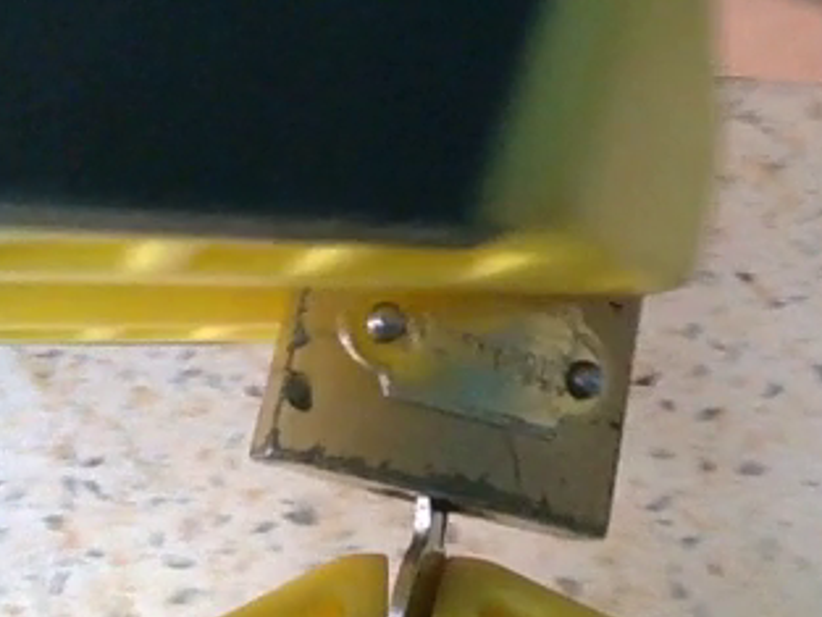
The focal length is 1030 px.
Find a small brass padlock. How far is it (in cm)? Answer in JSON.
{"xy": [453, 408], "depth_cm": 7.9}
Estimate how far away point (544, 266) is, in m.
0.063
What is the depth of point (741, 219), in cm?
14.1
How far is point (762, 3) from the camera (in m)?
0.137
